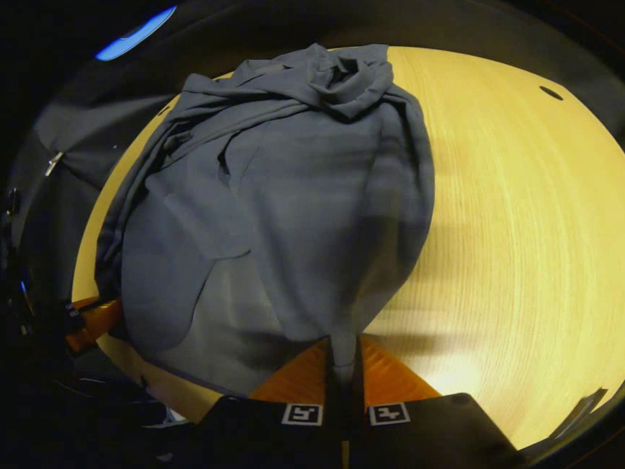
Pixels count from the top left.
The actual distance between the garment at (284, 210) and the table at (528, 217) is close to 21 cm.
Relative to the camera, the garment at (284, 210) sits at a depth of 18 cm.
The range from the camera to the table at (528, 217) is 13 cm.
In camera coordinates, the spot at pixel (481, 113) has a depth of 18 cm.
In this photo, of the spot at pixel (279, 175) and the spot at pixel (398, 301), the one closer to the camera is the spot at pixel (398, 301).
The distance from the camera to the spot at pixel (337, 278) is 15 cm.
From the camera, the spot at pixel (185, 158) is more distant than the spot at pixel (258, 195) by 7 cm.
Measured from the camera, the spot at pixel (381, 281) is 15 cm away.
